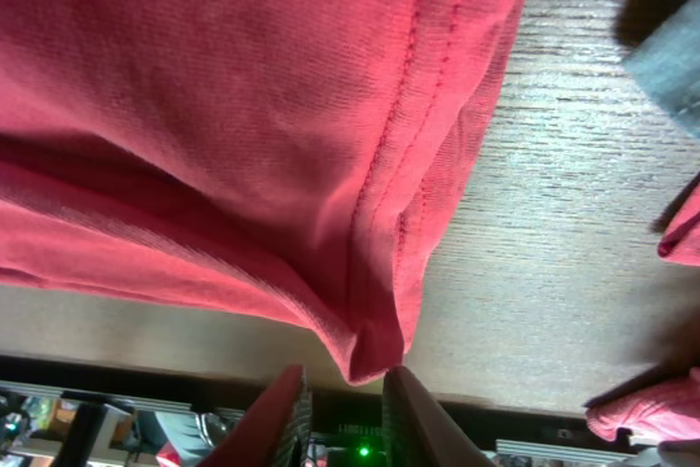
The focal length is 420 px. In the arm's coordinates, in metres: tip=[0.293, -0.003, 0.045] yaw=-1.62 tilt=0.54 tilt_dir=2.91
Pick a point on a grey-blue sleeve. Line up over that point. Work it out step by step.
Grey-blue sleeve: at (695, 65)
Spot straight below the gripper: (359, 245)
Error right in the picture ≈ 0.054 m
Error up in the picture ≈ 0.057 m
Picture right, in the arm's axes = (cos(yaw), sin(yaw)) = (cos(-1.62), sin(-1.62)) = (-0.049, -0.999)
Picture up, in the arm's axes = (-sin(yaw), cos(yaw)) = (0.999, -0.049)
Move = error right × picture right + error up × picture up = 0.054 × (-0.049, -0.999) + 0.057 × (0.999, -0.049) = (0.054, -0.057) m
New position = tip + move = (0.293, -0.003) + (0.054, -0.057) = (0.347, -0.060) m
Length of the move = √(0.054² + (-0.057)²) = 0.079 m
Lined up already (within 0.02 m)? 0.079 ≥ 0.02, so no
